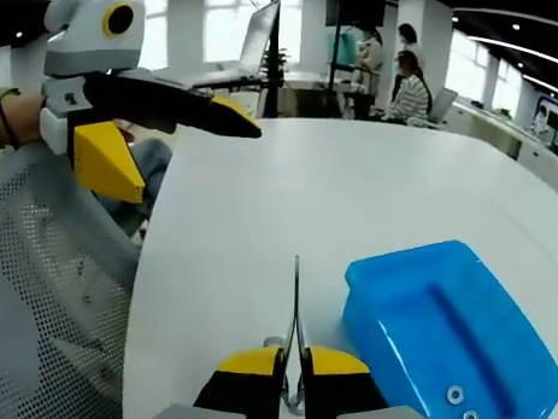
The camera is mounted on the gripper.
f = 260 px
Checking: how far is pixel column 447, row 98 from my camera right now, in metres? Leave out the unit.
1.644
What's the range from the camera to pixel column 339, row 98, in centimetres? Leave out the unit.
209.8
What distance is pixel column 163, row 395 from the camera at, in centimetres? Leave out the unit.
12.1
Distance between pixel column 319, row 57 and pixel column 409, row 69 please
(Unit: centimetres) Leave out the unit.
267.5
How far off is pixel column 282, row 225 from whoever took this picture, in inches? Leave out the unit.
10.9
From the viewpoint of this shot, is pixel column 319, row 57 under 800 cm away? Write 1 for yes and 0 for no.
1
